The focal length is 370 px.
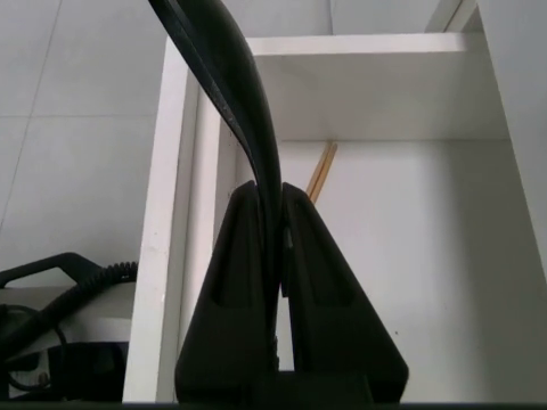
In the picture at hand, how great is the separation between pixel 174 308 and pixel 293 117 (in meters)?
0.228

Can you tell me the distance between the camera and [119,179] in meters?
0.819

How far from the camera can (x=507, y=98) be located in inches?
8.83

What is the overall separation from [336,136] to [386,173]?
0.065m

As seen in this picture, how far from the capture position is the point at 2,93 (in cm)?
91.4

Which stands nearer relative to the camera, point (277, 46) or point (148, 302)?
point (148, 302)

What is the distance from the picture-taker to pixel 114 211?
31.33 inches

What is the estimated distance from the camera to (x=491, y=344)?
0.341 meters

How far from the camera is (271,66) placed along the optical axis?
0.304 metres

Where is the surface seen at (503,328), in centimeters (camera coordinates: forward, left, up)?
(34.5, -20.4, -11.0)

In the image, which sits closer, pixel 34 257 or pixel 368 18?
pixel 368 18

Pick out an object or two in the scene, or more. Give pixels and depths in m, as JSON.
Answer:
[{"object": "spoon handle", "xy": [228, 85], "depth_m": 0.090}]

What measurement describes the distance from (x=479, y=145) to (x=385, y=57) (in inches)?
6.85

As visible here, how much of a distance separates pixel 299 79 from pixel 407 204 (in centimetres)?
17.0

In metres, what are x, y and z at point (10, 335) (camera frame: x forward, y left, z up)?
(0.466, 0.353, -0.176)

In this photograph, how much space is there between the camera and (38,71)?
3.051ft

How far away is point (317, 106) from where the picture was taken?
0.352m
